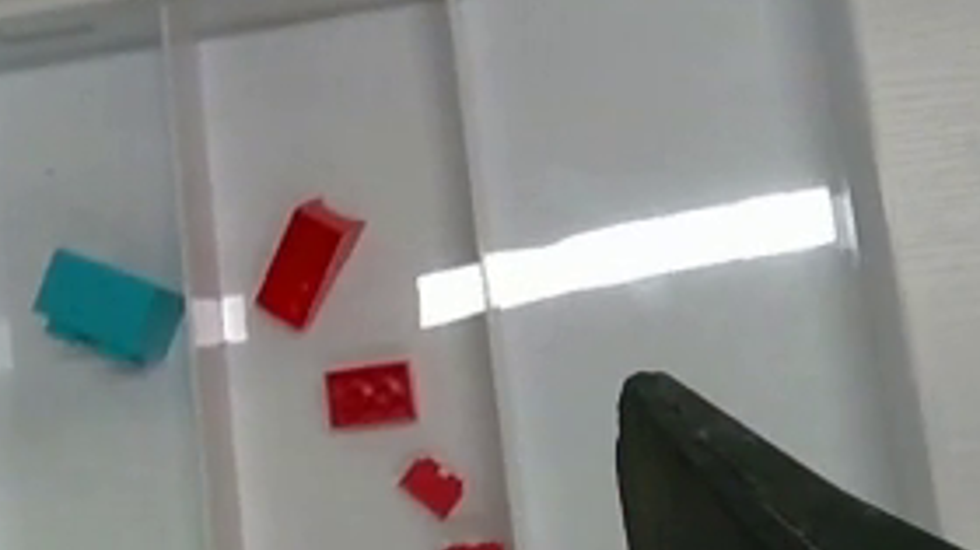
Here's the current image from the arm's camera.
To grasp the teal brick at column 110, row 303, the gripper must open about 2.4 centimeters.
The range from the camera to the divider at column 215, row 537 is 38.6 centimeters.
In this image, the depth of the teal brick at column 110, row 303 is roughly 37.7 centimeters.
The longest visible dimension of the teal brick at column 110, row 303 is 4.1 centimeters.
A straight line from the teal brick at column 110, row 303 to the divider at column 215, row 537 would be 7.2 centimeters long.
